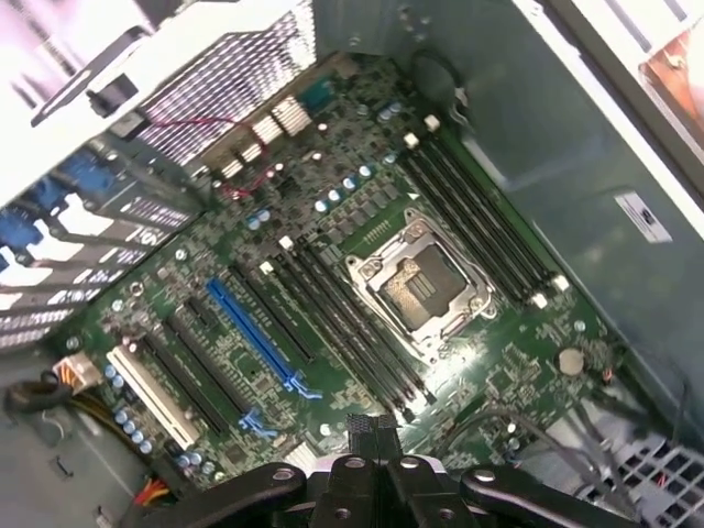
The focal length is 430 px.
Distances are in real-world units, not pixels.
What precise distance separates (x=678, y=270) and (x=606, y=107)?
3.99 inches

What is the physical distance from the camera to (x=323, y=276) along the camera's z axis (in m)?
0.323

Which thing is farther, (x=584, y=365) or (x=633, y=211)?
(x=584, y=365)

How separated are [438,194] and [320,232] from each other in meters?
0.094

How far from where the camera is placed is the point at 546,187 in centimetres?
27.9

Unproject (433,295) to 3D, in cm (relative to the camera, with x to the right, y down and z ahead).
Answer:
(6.2, 2.0, 32.3)

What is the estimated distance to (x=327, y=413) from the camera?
0.322m

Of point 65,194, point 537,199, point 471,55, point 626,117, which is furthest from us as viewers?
point 537,199

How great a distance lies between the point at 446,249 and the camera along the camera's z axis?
1.056 feet

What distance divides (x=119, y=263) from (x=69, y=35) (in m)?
0.180

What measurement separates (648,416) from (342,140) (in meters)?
0.328

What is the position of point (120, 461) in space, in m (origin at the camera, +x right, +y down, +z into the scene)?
(-0.161, 0.135, 0.300)

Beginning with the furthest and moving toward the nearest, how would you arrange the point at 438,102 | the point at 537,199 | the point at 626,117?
the point at 438,102
the point at 537,199
the point at 626,117

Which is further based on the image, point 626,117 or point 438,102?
point 438,102

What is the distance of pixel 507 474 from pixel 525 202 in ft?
0.834

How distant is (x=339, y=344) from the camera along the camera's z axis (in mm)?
323

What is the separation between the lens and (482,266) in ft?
1.073

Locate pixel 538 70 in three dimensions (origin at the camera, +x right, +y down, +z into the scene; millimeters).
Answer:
(89, -95, 205)

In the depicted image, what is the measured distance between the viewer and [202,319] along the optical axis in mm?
313

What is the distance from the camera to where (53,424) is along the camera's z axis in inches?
10.57

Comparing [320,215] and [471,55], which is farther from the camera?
[320,215]

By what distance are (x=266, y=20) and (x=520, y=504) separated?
0.652ft

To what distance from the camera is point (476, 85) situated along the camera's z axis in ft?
0.868
